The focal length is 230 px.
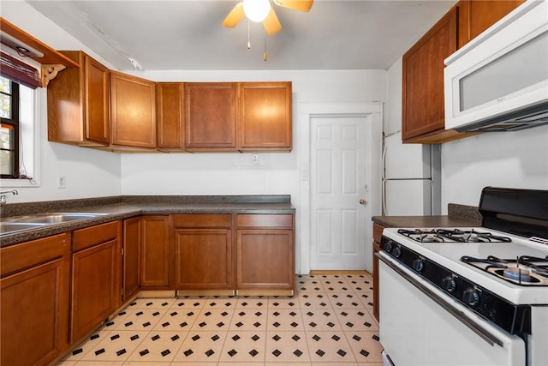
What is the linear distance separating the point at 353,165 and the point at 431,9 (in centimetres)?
162

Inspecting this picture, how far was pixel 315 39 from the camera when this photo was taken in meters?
2.27

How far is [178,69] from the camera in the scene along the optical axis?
2.88 m

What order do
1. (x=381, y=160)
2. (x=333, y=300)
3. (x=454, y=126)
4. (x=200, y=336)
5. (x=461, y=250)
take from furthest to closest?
1. (x=381, y=160)
2. (x=333, y=300)
3. (x=200, y=336)
4. (x=454, y=126)
5. (x=461, y=250)

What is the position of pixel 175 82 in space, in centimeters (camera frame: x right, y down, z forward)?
(-110, -111, 258)

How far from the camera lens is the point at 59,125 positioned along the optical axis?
2.02m

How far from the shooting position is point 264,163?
2916 mm

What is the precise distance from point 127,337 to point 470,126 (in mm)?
2702

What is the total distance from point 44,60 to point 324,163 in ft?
9.19

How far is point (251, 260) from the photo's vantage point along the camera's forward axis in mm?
2348

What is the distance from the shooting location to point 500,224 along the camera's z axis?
1.40 metres

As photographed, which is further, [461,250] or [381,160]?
[381,160]

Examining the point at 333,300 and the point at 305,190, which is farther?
the point at 305,190

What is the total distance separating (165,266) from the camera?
235 cm

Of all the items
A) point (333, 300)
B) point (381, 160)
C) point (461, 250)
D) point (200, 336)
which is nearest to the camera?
point (461, 250)

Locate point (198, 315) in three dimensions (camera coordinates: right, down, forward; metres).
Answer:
(-0.68, 1.18, 2.09)

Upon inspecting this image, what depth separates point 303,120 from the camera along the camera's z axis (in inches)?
115

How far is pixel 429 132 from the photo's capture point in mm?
1664

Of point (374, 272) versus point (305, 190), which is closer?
point (374, 272)

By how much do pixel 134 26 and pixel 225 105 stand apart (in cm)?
102

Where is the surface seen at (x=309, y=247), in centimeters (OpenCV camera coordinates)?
(45, 81, 295)

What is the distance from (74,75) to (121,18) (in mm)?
628

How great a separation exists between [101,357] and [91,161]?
6.05 feet
